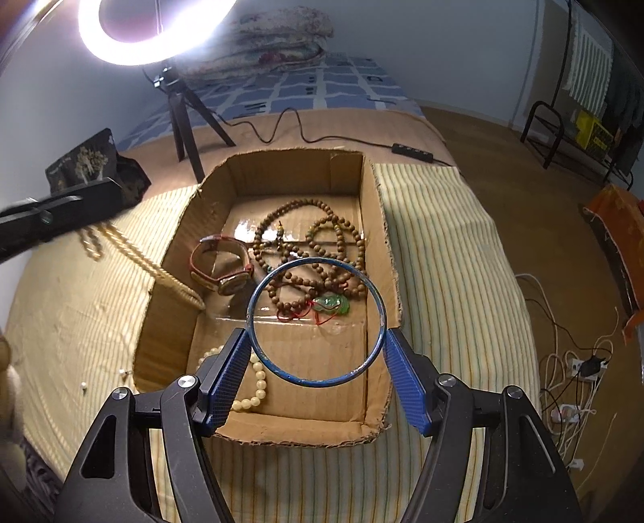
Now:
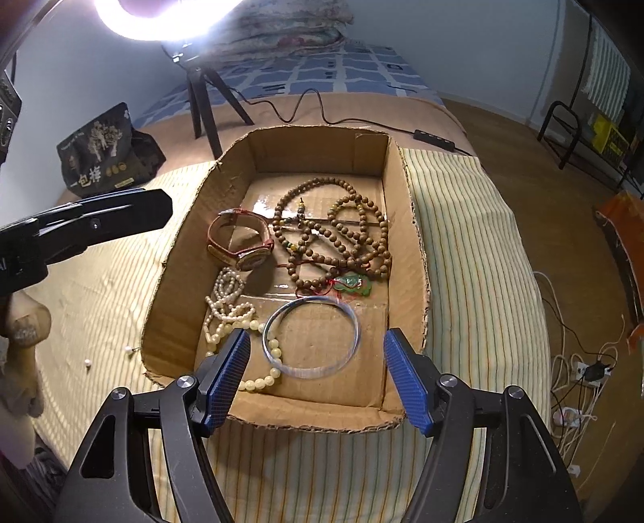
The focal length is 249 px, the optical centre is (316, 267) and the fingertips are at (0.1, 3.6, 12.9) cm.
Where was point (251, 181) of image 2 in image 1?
[232, 205]
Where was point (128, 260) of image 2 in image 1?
[117, 285]
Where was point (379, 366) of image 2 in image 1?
[359, 382]
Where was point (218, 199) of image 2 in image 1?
[200, 226]
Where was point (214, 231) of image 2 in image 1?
[197, 258]
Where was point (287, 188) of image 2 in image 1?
[267, 211]
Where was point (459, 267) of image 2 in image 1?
[437, 280]
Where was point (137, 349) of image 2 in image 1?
[130, 372]
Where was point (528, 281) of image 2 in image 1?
[510, 287]
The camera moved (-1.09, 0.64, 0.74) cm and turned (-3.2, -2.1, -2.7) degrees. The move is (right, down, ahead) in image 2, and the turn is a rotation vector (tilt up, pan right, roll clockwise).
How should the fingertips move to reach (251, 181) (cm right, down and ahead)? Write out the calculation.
Match in image 1: (232, 205)
Lens distortion: small
With the camera's turn undone = (232, 205) rotated by (3.2, 2.1, 2.7) degrees = (244, 187)
Parallax in x = 244 - 251 = -7 px, too small to triangulate
Depth by eye ≈ 27.6 cm
Right of the camera ≈ -7.7 cm
Down from the camera ≈ -10.3 cm
From the fingertips = (right, down, depth) - fingertips = (-7.7, -10.3, 27.6) - (0.1, 3.6, 12.9) = (-7.8, -13.9, 14.7) cm
Would the fingertips close on that exact spot? no
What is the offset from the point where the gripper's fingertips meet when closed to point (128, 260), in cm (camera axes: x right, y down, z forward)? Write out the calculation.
Match in image 1: (117, 285)
Lens distortion: too large to triangulate
Depth by eye ≈ 24.2 cm
Right of the camera ≈ -23.3 cm
Down from the camera ≈ -0.9 cm
From the fingertips = (right, down, depth) - fingertips = (-23.3, -0.9, 24.2) - (0.1, 3.6, 12.9) = (-23.4, -4.5, 11.3) cm
Would the fingertips close on that exact spot? no
